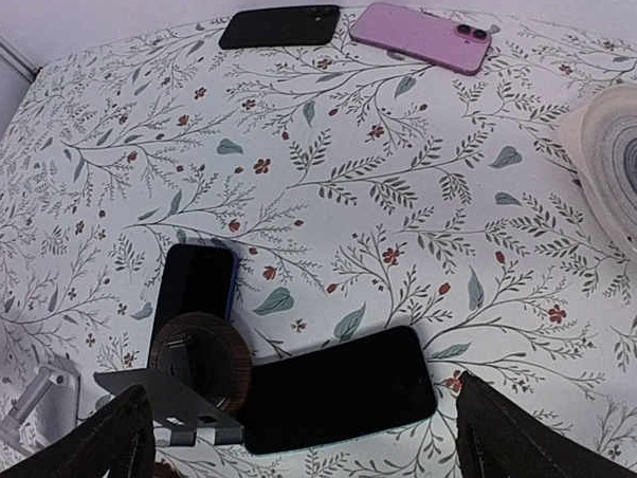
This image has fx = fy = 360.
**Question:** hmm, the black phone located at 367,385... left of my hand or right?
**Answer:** Right

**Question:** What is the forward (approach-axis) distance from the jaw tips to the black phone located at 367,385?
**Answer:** 95mm

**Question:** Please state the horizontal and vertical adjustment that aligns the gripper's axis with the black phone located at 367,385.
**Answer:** 46mm right / 111mm down

